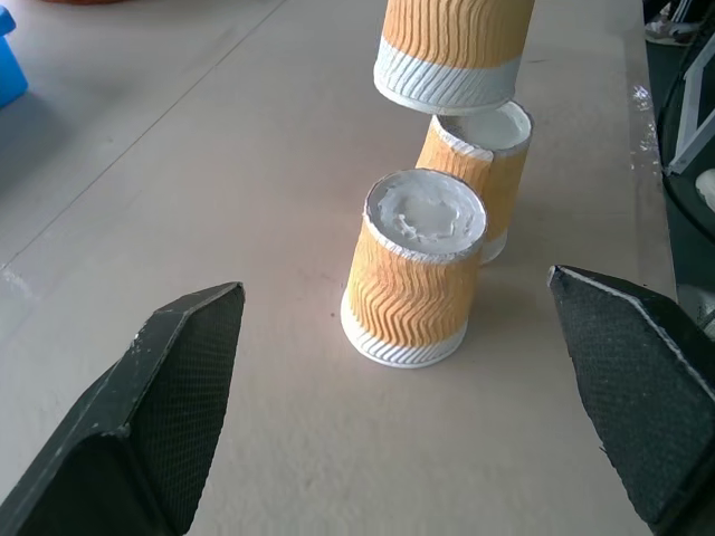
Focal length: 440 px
Of the spot at (x=310, y=211) and the spot at (x=141, y=70), which lies nearer to the camera?
spot at (x=310, y=211)

What's the depth of the spot at (x=28, y=223) in this frame, in centimeters?
29.6

Is it the spot at (x=464, y=269) or the spot at (x=158, y=166) that's farther from the camera?
spot at (x=158, y=166)

From where this photo was taken, how far away is the spot at (x=217, y=107), in centimeters?
37.7

